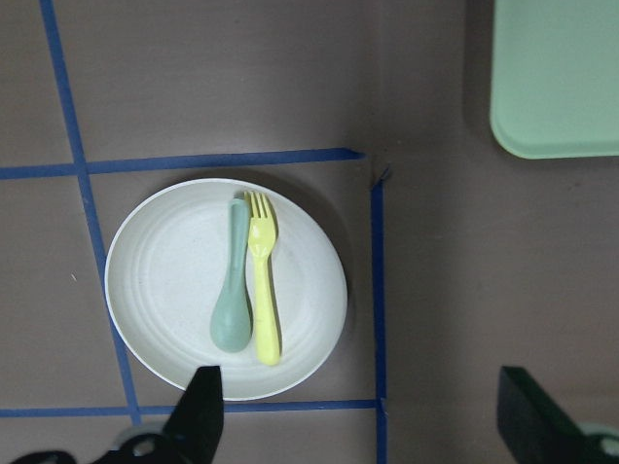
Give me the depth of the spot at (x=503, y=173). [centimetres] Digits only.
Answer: 35.8
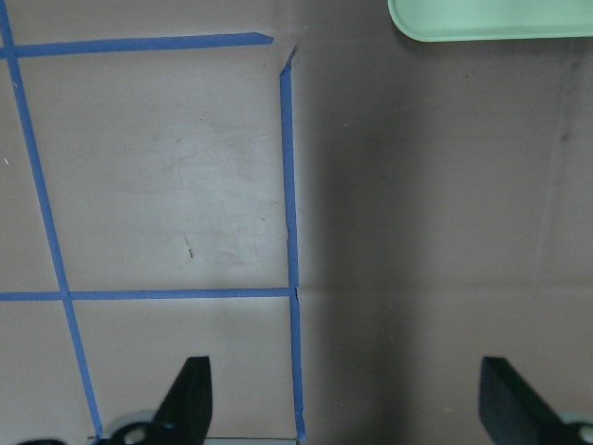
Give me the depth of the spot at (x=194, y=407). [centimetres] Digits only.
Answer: 12.6
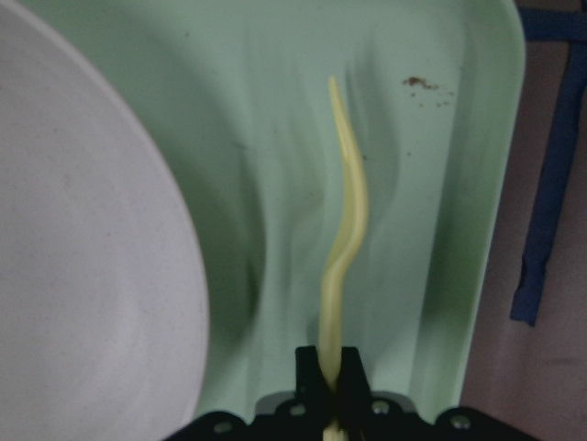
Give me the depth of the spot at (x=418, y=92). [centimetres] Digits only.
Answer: 14.4
